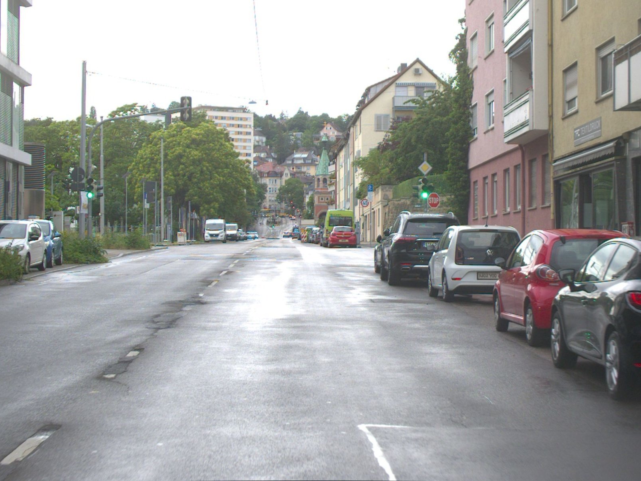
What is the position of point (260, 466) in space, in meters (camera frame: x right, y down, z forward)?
(-0.37, 1.41, 8.59)

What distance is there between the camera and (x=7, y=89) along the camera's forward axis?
182 feet

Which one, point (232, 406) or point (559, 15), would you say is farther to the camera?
point (559, 15)

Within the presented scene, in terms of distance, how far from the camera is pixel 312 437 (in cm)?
977

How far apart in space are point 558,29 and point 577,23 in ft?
5.86

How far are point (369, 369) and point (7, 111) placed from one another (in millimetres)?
43682

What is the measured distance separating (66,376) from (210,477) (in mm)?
5614

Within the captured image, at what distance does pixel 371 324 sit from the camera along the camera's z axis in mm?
20604

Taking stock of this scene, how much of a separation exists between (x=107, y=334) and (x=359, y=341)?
350 centimetres

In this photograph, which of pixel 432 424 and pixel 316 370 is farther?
pixel 316 370

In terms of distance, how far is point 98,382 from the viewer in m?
13.1

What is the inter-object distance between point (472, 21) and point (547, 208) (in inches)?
687

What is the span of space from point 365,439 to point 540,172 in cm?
3432

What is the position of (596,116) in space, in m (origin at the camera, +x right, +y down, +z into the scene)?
(6.98, -3.10, 34.78)

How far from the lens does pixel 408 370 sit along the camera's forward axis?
14.6 meters

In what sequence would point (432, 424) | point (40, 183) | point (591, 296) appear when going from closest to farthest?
1. point (432, 424)
2. point (591, 296)
3. point (40, 183)

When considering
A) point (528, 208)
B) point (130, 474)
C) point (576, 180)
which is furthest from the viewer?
point (528, 208)

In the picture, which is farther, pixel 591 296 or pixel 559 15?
pixel 559 15

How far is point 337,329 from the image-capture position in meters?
19.4

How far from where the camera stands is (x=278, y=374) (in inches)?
539

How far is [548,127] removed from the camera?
38799 mm

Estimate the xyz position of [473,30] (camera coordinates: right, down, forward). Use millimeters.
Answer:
(6372, -8675, 57123)

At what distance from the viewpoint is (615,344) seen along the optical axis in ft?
41.0
